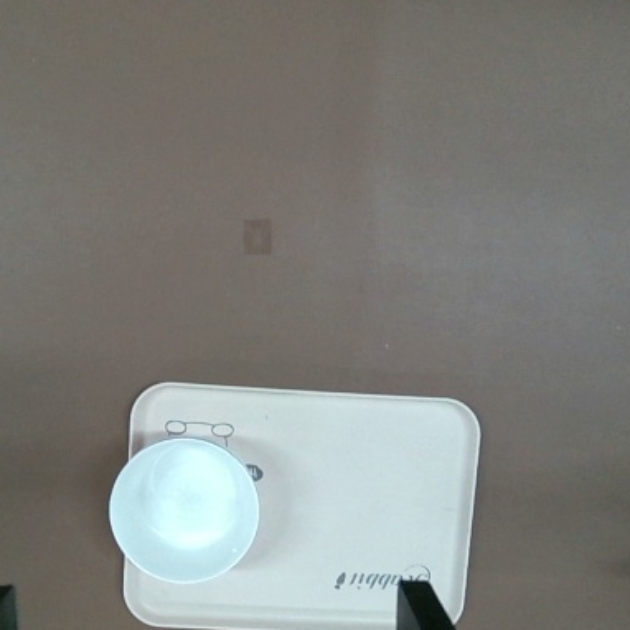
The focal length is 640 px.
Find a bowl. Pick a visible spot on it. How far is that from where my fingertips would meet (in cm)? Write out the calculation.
Where the fingertips would meet: pixel (210, 595), depth ≈ 16.4 cm
Bowl: pixel (183, 513), depth ≈ 55.2 cm
Forward = object depth − fingertip depth = 55.2 − 16.4 = 38.8 cm
Right of the fingertips ≈ -4.8 cm
Down from the fingertips ≈ 7.6 cm
Straight-line distance = √(forward² + right² + down²) = √(38.8² + (-4.8)² + 7.6²) = 39.8 cm
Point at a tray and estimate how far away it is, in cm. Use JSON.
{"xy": [380, 495], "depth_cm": 57.0}
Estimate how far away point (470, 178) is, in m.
0.549
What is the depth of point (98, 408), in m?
0.558
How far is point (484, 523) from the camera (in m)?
0.577
